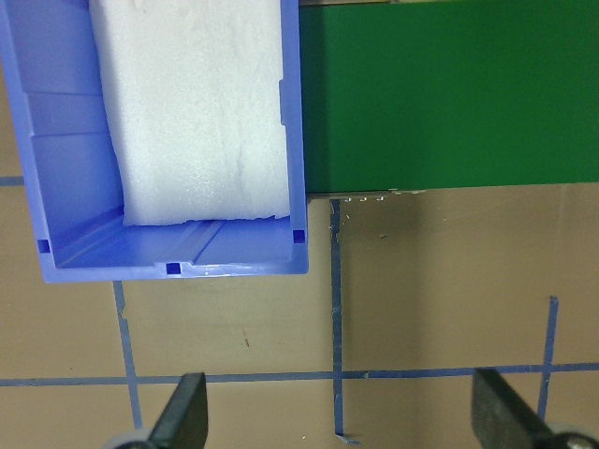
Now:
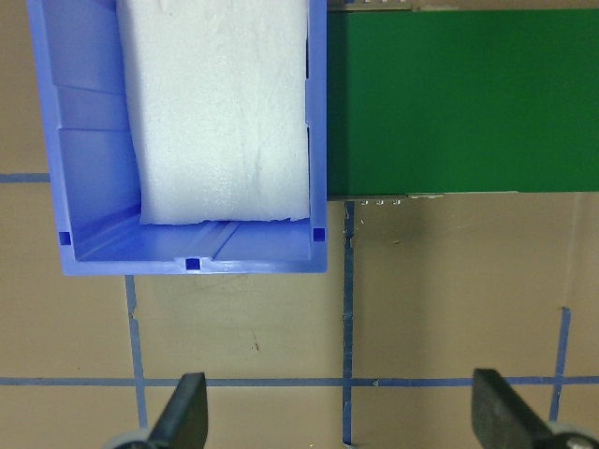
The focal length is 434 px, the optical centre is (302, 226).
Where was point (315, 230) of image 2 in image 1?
[295, 232]
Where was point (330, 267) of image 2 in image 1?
[314, 265]
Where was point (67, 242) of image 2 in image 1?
[46, 250]
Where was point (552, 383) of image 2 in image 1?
[541, 370]
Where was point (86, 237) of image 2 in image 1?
[66, 243]
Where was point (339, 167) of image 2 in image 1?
[320, 165]
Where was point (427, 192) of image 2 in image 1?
[410, 188]
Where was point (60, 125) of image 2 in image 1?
[32, 133]
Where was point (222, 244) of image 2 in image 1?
[204, 245]
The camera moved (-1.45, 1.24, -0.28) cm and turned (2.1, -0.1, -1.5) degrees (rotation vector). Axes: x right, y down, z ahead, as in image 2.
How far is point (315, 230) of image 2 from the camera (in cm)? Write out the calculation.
Match in image 1: (295, 232)
Lens distortion: small
Without the rotation = (295, 232) rotated by (-2.1, 0.1, 1.5) degrees = (295, 248)
Disparity in x = 295 - 315 = -20 px
Pixels from centre = 295 - 302 = -7 px
Depth = (focal length * move right - pixels from centre * move ahead) / disparity = (434 * (-1.45) - (-7) * (-0.28)) / (-20) = (-629.3 - 1.96) / (-20) = -631.26 / (-20) = 31.6 cm
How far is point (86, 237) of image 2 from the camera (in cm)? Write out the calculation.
Match in image 1: (66, 243)
Lens distortion: small
Without the rotation = (66, 243) rotated by (-2.1, 0.1, 1.5) degrees = (66, 253)
Disparity in x = 66 - 86 = -20 px
Pixels from centre = 66 - 302 = -236 px
Depth = (focal length * move right - pixels from centre * move ahead) / disparity = (434 * (-1.45) - (-236) * (-0.28)) / (-20) = (-629.3 - 66.08) / (-20) = -695.38 / (-20) = 34.8 cm
